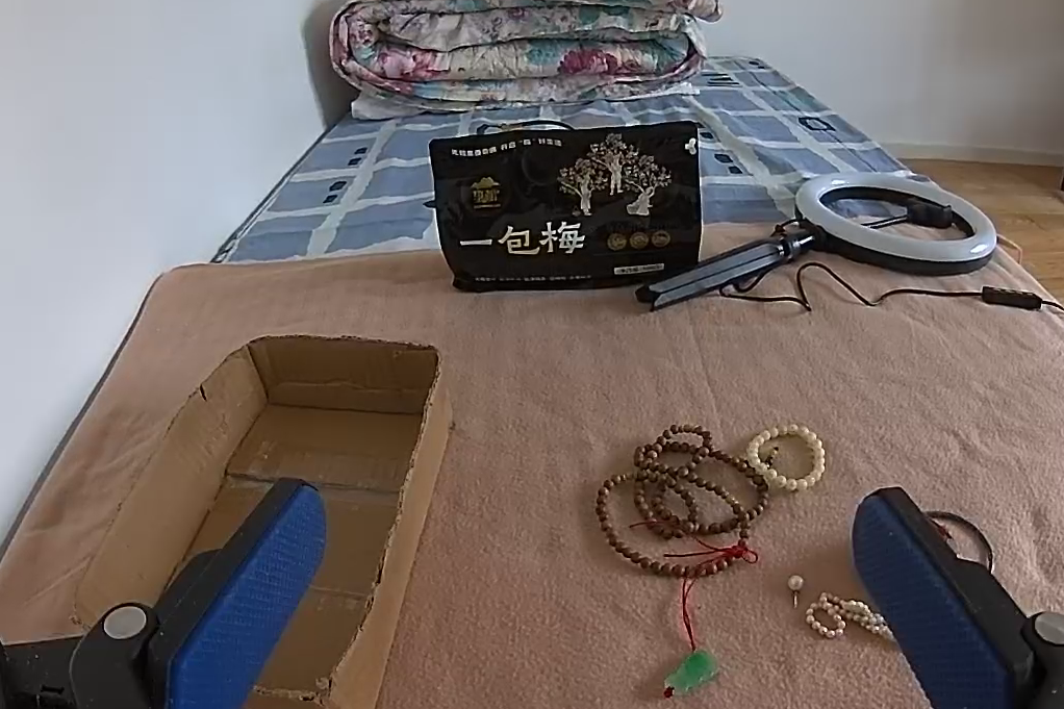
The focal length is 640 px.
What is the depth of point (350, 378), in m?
0.449
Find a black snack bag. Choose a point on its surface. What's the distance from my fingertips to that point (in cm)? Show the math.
Where the fingertips would meet: at (582, 472), depth ≈ 13.1 cm
Black snack bag: at (568, 221), depth ≈ 57.0 cm
Forward = object depth − fingertip depth = 57.0 − 13.1 = 43.9 cm
Right of the fingertips ≈ -1.3 cm
Down from the fingertips ≈ -11.0 cm
Straight-line distance = √(forward² + right² + down²) = √(43.9² + (-1.3)² + (-11.0)²) = 45.3 cm
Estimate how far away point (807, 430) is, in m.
0.427
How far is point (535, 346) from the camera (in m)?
0.533
